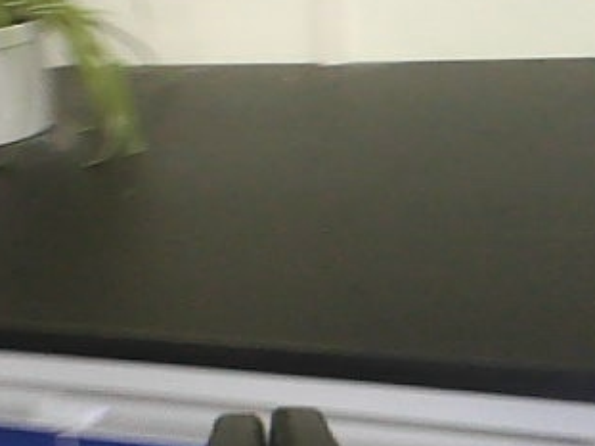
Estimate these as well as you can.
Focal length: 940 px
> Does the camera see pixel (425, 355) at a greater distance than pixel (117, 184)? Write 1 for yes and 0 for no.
0
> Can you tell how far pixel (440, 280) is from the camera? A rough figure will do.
63 centimetres
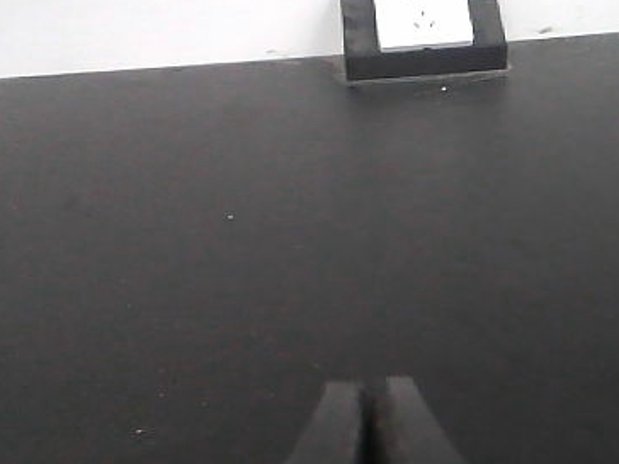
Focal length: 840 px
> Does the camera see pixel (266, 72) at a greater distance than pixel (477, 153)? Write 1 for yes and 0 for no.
1
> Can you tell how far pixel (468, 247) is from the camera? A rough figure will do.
47 centimetres
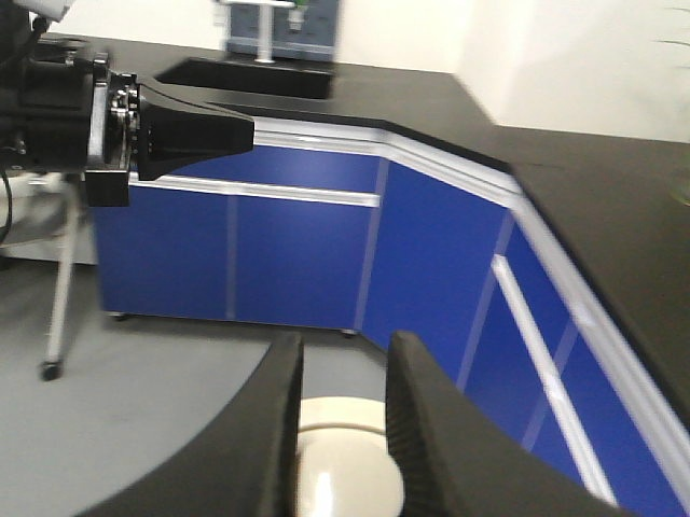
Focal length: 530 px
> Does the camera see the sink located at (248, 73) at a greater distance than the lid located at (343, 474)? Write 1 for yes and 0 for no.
1
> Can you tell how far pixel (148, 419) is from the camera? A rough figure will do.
136 centimetres
